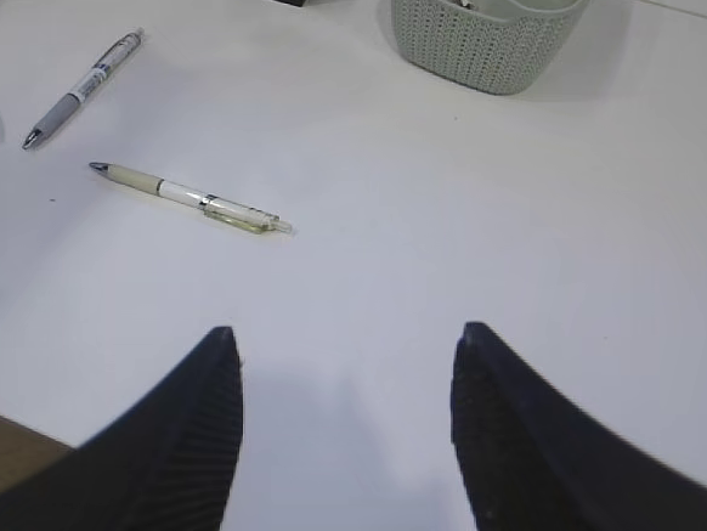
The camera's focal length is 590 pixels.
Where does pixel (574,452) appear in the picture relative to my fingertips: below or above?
Below.
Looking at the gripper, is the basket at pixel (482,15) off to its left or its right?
Right.
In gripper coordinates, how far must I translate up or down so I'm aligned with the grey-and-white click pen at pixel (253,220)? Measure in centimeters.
Down 9.4 cm.
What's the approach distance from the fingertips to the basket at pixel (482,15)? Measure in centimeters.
35.1 cm.
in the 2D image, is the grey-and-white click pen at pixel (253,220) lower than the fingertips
No.
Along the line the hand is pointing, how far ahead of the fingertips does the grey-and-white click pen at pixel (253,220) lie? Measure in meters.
0.263 m.
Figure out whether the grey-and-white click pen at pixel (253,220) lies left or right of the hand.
Left.
